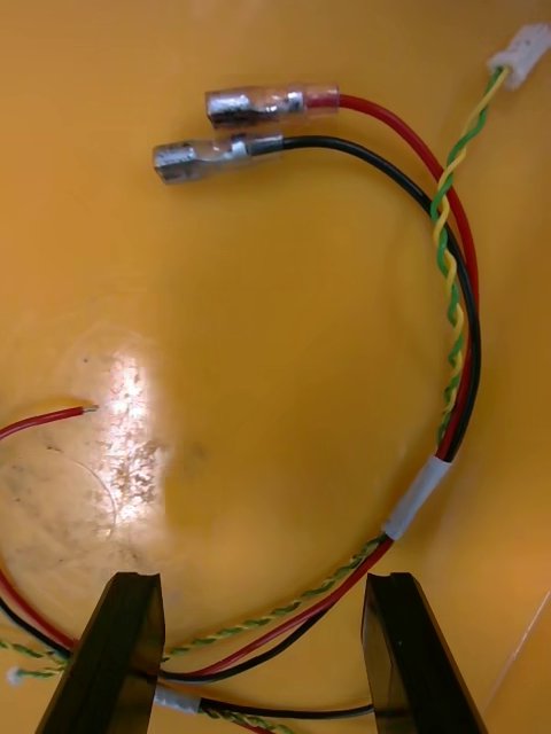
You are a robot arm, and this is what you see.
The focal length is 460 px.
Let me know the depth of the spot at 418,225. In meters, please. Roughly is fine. 0.09 m
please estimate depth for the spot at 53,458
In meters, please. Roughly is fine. 0.11 m
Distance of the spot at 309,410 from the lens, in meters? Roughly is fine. 0.10 m
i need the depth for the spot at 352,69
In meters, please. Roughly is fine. 0.08 m
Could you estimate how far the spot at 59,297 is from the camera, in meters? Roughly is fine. 0.09 m
